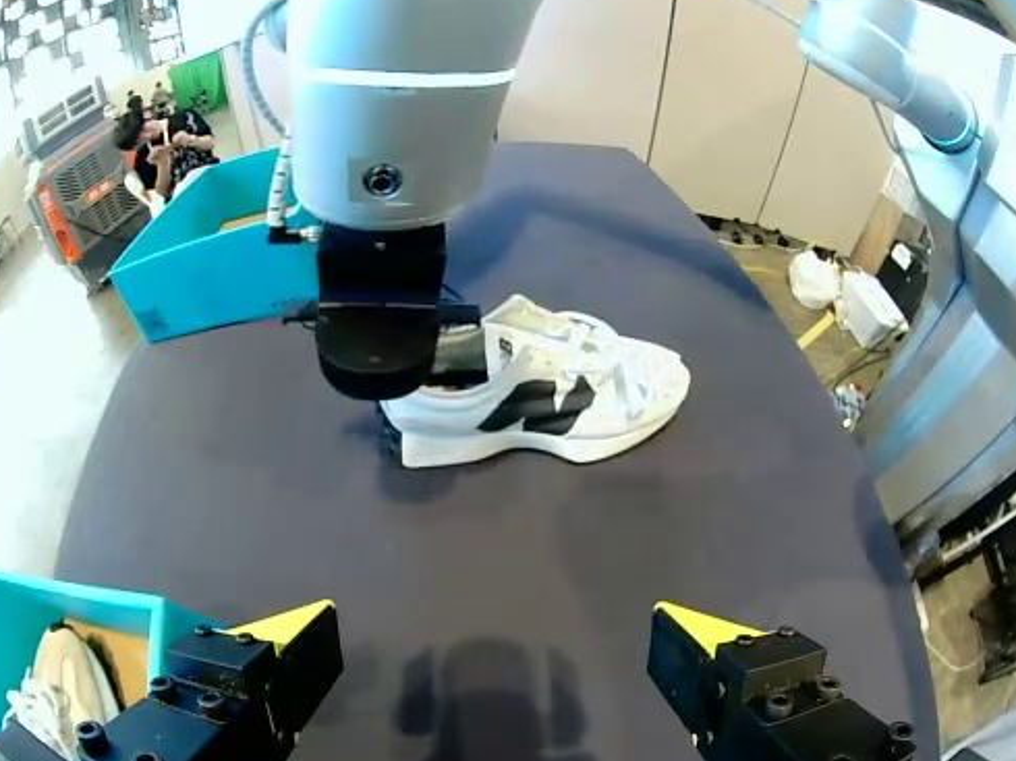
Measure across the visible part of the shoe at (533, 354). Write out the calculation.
Physical span ≈ 12.5 cm
Edges: (532, 301), (536, 448)
Span in the image = √((536 − 532)² + (448 − 301)²) = 147 px
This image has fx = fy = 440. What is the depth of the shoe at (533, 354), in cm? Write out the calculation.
Depth = focal length × physical span / span in the image = 440 × 12.5 / 147 = 37.4 cm
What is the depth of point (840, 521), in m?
0.355
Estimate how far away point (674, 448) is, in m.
0.404
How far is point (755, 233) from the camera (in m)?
2.142
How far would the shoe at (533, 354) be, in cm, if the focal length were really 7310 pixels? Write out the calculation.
Depth = focal length × physical span / span in the image = 7310 × 12.5 / 147 = 621.6 cm
